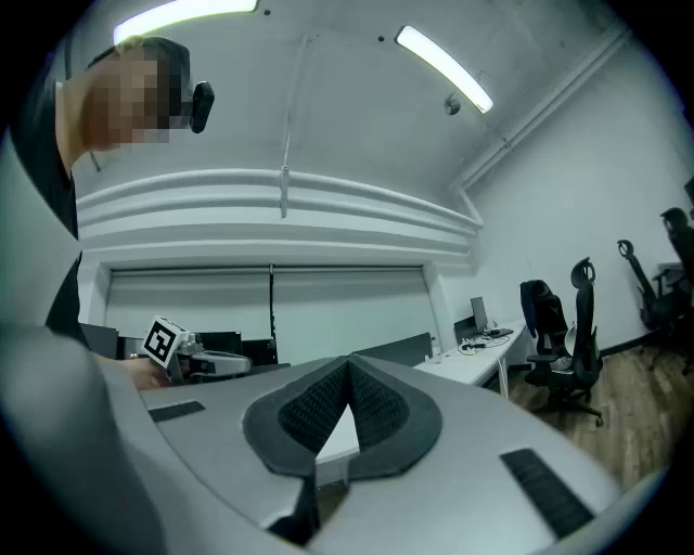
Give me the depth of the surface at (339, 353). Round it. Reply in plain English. It's roughly 1.3 m from the lens.
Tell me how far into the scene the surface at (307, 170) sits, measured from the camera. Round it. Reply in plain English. The surface at (307, 170) sits about 1.7 m away.
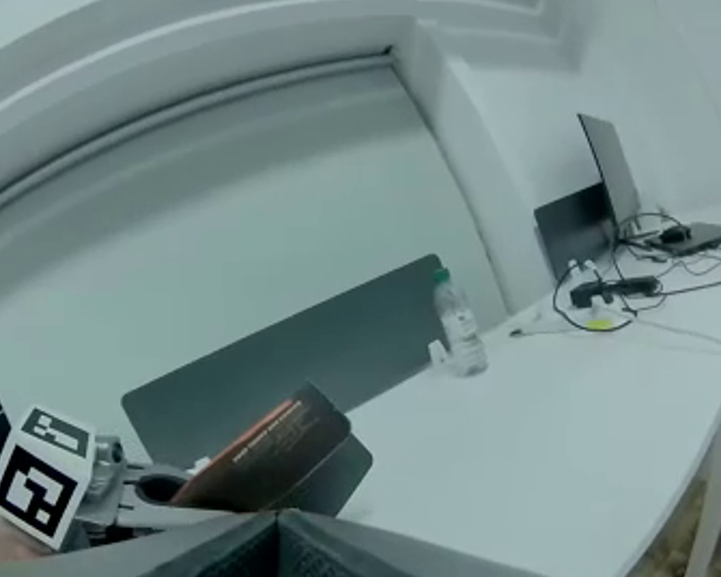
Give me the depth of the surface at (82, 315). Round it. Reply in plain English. It's roughly 0.7 m from the lens.
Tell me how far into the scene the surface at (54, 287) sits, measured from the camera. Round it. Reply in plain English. The surface at (54, 287) sits about 0.7 m away.
